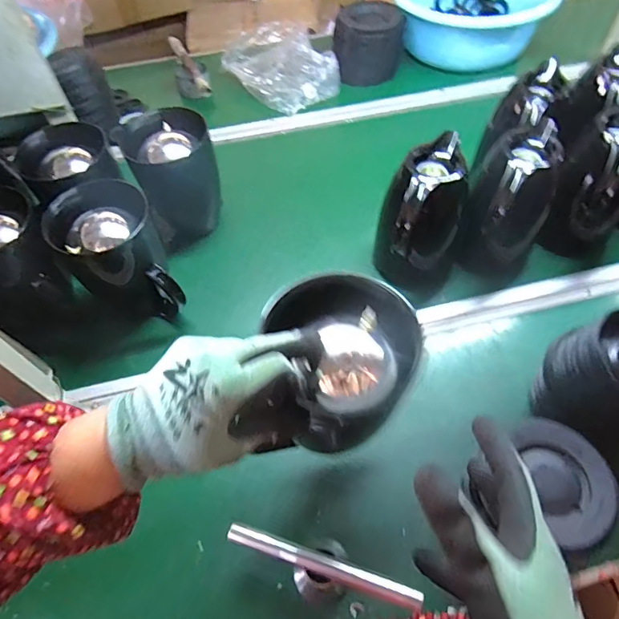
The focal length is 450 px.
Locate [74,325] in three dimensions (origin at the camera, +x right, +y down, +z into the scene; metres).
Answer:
(-0.350, 0.023, 0.669)

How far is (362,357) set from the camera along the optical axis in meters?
0.37

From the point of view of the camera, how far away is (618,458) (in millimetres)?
528

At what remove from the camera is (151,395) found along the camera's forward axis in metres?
0.30

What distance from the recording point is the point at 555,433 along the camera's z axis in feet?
1.43

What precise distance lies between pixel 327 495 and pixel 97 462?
32.2 cm

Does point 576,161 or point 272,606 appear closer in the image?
point 272,606

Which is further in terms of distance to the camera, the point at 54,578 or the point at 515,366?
the point at 515,366

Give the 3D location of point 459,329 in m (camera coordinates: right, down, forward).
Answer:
(0.227, 0.031, 0.679)

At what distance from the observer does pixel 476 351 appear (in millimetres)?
652

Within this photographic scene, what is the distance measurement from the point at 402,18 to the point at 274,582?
3.511 ft

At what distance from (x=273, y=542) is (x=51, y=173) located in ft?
1.94

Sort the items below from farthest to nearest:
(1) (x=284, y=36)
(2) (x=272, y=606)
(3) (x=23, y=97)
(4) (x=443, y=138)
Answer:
(1) (x=284, y=36) → (3) (x=23, y=97) → (4) (x=443, y=138) → (2) (x=272, y=606)

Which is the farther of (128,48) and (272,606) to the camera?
(128,48)

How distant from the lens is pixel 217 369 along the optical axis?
288 millimetres

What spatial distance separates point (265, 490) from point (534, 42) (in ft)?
4.19

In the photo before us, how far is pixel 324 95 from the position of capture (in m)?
1.01

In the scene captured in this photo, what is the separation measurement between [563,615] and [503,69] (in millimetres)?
1208

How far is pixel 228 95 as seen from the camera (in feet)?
3.66

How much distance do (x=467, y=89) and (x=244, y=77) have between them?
50.9 centimetres

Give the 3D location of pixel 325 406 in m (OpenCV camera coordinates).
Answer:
(0.012, 0.077, 0.356)

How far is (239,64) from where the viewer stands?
106.8cm

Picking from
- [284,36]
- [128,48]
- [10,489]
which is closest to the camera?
[10,489]
